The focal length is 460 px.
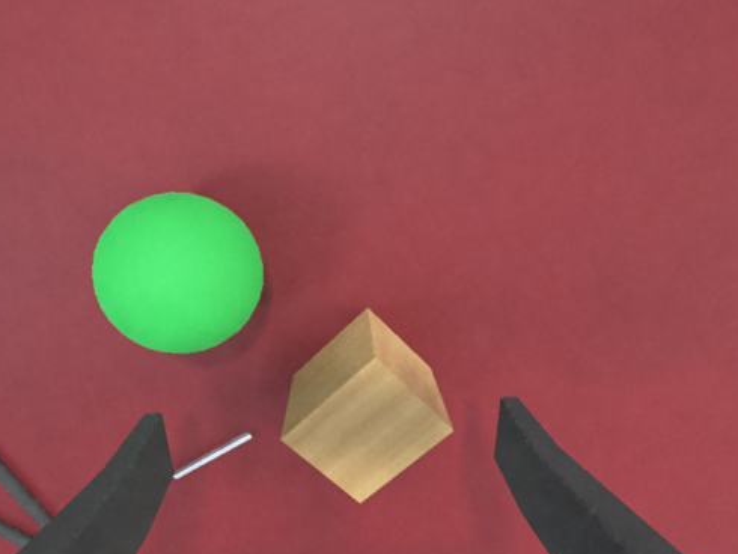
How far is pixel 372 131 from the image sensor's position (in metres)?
0.136

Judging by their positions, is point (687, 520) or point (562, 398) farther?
point (687, 520)

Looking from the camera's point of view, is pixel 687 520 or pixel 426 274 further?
pixel 687 520

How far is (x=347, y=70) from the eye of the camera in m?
0.130

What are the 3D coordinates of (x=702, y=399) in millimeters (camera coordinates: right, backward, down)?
(119, -169, 44)

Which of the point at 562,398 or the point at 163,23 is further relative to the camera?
the point at 562,398

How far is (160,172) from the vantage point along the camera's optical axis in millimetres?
135

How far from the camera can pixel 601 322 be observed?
0.518 feet

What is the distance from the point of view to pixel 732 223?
0.150 metres

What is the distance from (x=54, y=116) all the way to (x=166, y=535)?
0.511 ft

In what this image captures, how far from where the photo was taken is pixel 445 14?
12.8 cm

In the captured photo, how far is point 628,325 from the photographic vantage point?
159mm

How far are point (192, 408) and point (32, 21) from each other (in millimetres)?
124

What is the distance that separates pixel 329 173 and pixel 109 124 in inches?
2.52

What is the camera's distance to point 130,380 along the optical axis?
6.08 inches

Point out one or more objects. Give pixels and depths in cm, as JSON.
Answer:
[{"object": "block", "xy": [365, 408], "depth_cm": 12.2}, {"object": "ball", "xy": [178, 273], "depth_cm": 10.2}]

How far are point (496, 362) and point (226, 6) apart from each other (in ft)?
0.442

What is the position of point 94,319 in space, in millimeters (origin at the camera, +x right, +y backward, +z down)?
(-91, -147, 14)
